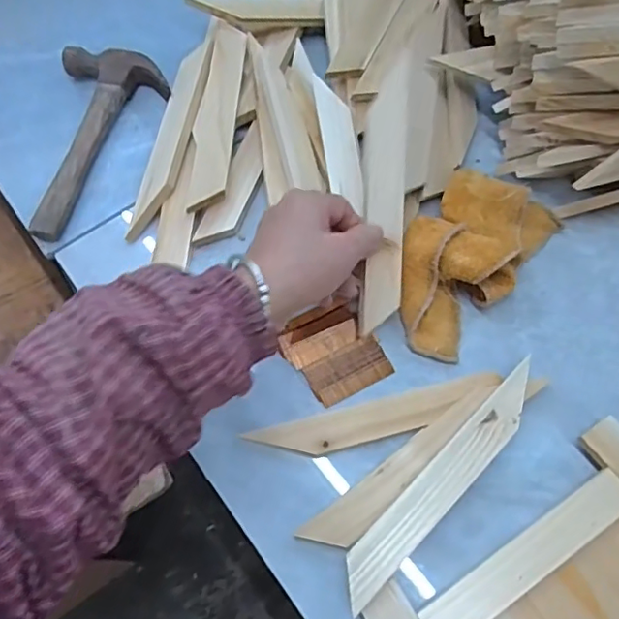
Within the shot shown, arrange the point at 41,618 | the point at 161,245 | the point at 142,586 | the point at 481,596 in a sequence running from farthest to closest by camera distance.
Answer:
the point at 142,586, the point at 161,245, the point at 481,596, the point at 41,618

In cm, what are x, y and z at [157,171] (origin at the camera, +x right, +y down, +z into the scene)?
(-12.4, -11.2, 47.8)

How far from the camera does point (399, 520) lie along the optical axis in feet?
1.120

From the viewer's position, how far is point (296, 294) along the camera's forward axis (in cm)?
33.2

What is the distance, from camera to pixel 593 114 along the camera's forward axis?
417 millimetres

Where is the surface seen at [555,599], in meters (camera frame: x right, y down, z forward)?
(0.150, 0.177, 0.333)

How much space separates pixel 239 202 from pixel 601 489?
0.339 meters

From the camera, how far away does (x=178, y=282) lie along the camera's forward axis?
0.302 m

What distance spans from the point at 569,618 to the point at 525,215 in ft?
0.944

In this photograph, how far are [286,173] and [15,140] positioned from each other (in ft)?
0.844

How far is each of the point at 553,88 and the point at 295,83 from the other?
20.6 cm

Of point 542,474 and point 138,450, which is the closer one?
point 138,450

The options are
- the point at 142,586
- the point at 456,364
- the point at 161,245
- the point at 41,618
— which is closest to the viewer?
the point at 41,618

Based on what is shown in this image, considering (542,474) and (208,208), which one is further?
(208,208)

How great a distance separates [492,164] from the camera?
479 millimetres

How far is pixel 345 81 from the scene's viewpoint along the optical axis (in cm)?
50.6

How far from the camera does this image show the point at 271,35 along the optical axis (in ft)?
1.789

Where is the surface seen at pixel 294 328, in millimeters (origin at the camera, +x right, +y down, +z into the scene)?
(-11, 15, 426)

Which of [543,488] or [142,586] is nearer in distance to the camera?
[543,488]

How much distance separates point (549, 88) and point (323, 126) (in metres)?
0.174

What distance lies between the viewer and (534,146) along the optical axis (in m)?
0.444

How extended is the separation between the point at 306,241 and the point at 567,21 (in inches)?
9.35

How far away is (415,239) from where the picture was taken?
0.418 m
